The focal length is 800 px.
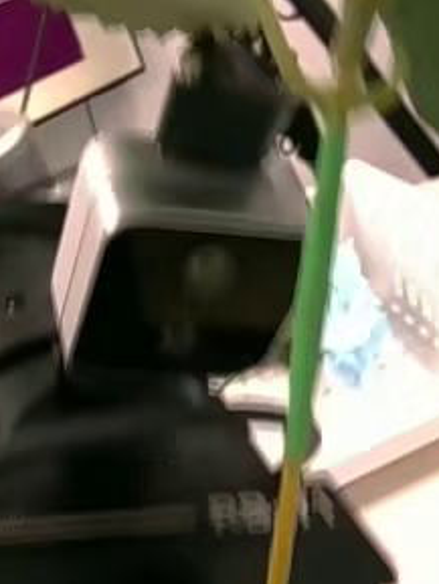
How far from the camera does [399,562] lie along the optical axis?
1.551ft

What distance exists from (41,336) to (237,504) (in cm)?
6.6

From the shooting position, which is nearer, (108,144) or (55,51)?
(108,144)

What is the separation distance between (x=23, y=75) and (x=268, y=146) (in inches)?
71.23

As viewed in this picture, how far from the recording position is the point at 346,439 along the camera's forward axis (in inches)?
22.87

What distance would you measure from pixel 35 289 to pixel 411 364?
46.9 cm

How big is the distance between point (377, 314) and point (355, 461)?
0.224 meters

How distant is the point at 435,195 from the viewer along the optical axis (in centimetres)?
90.3

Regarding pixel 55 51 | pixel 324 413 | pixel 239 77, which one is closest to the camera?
pixel 239 77

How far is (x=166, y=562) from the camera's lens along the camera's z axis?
154 millimetres

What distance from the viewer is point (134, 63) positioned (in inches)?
76.46

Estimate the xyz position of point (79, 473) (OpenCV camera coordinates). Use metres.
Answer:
(-0.029, 0.037, 0.159)

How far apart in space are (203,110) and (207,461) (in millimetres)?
78

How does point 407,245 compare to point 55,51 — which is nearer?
point 407,245

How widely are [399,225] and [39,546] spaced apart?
55.3cm

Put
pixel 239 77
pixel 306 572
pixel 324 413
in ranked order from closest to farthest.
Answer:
pixel 239 77 < pixel 306 572 < pixel 324 413

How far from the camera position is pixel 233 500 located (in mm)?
165

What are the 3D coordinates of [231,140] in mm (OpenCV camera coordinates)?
(2, -25, 136)

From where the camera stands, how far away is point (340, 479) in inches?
20.57

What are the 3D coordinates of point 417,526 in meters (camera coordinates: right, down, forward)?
(0.126, 0.149, 0.494)

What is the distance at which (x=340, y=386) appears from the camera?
0.642 m

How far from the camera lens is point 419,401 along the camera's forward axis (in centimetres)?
59.2
